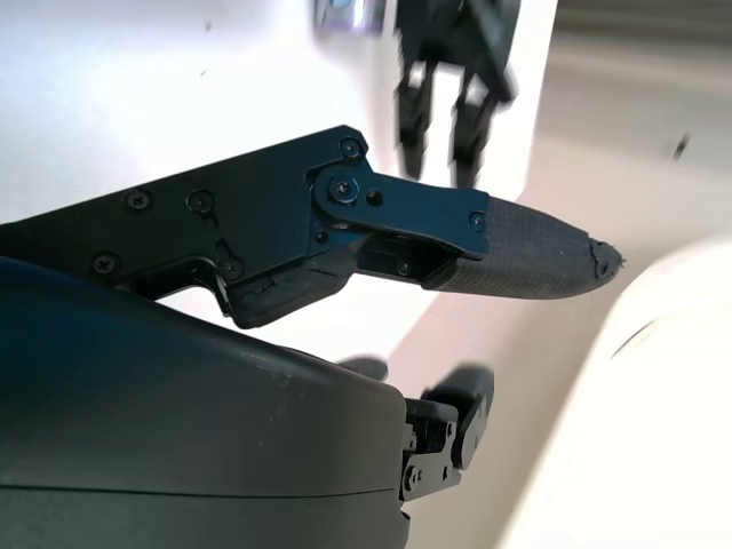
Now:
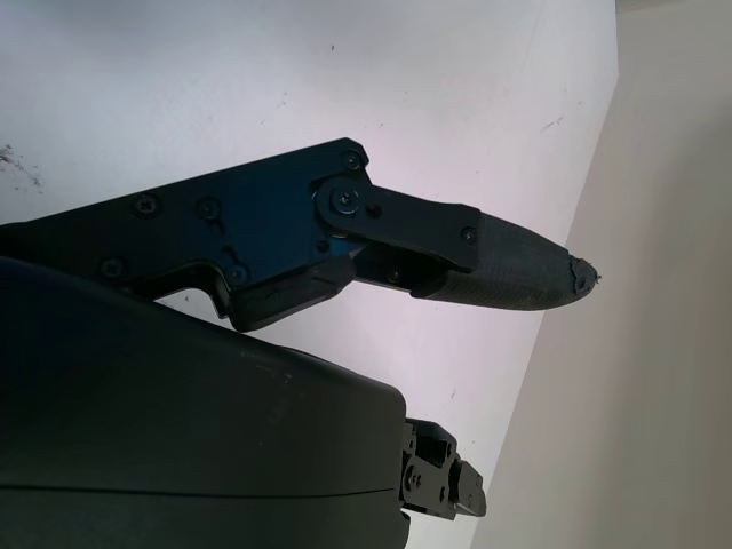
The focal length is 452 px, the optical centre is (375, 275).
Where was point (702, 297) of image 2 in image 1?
[515, 404]
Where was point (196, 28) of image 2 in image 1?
[64, 27]
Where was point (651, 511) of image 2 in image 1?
out of view
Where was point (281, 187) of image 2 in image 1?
on the gripper
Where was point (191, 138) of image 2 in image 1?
[26, 107]
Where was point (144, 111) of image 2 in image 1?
out of view
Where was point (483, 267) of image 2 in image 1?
on the gripper
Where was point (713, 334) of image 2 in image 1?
[510, 437]
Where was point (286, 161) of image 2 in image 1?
on the gripper
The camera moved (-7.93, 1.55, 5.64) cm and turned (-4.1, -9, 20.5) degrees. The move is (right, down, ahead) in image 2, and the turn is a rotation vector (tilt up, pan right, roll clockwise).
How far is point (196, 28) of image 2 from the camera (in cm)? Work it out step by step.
Match in image 1: (64, 27)
Lens distortion: small
Without the rotation = (64, 27) rotated by (4.1, 9, -20.5) degrees = (85, 118)
Parallax in x = 85 - 196 = -111 px
Pixels from centre = 85 - 375 = -290 px
Depth = (focal length * move right - pixels from centre * move ahead) / parallax = (452 * (-7.93) - (-290) * 5.64) / (-111) = (-3584.36 - (-1635.6)) / (-111) = -1948.76 / (-111) = 17.6 cm
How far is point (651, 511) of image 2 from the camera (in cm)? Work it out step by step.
Match in image 1: out of view, so can't triangulate
Depth ~ 55.2 cm
